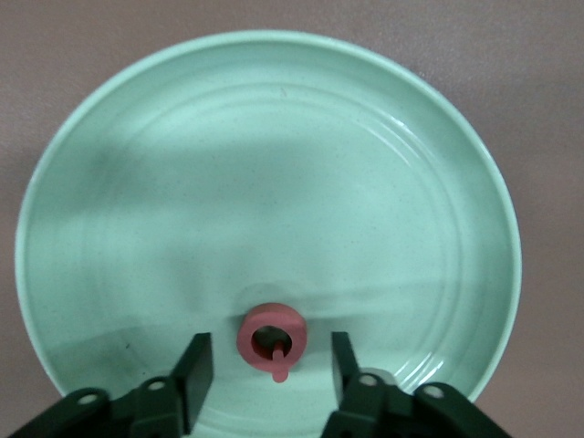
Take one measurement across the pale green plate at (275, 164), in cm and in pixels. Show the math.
Physical size ≈ 18.8 cm
Edge pixels: (16, 234), (518, 234)
Apparent size = 518 − 16 = 502 px
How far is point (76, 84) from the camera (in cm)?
14.3
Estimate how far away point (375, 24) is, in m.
0.138
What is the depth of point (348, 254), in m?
0.158
